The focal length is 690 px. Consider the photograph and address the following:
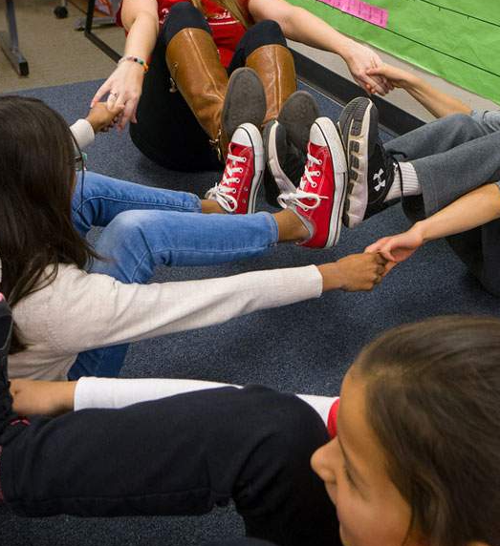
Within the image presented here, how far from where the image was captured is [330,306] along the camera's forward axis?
5.37 ft

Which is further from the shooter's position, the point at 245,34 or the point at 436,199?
the point at 245,34

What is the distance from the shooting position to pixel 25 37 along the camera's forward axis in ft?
11.4

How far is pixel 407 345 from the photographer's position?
0.59 metres

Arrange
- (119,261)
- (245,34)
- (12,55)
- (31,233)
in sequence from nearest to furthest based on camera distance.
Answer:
(31,233) → (119,261) → (245,34) → (12,55)

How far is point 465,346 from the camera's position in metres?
0.56

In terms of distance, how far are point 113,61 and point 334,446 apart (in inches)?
113

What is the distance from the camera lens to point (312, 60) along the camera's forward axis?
298 cm

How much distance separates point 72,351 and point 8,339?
0.54 ft

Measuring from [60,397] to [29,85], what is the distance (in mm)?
2267

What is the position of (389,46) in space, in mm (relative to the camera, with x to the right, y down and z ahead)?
(521, -848, 2512)

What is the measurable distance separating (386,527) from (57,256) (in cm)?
66

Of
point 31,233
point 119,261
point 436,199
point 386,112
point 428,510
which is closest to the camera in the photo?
point 428,510

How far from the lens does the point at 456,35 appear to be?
2.20 meters

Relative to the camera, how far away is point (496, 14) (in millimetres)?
2033

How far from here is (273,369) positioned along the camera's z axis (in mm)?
1449

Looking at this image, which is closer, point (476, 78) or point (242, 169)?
point (242, 169)

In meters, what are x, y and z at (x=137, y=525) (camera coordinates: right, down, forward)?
(-0.18, 0.41, 1.14)

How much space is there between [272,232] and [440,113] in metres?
0.72

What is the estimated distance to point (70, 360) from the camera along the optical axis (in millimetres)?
1131

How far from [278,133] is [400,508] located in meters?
1.12

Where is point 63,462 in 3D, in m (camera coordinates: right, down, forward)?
(-0.22, 0.22, 0.83)
